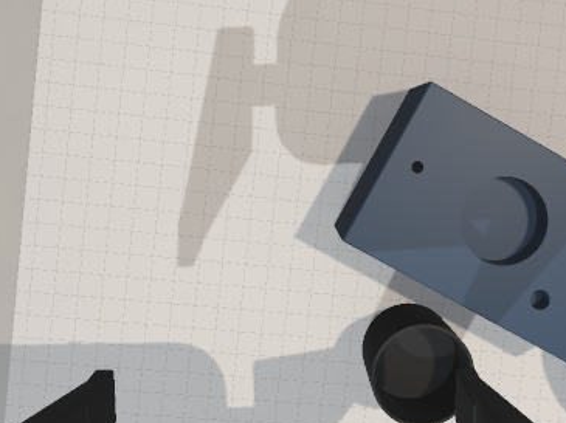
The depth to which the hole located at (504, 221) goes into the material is 0.9cm.
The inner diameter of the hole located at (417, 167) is 0.4cm.
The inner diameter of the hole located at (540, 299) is 0.7cm.
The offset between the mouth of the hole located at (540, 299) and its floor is 0.6cm.
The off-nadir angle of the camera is 7°.
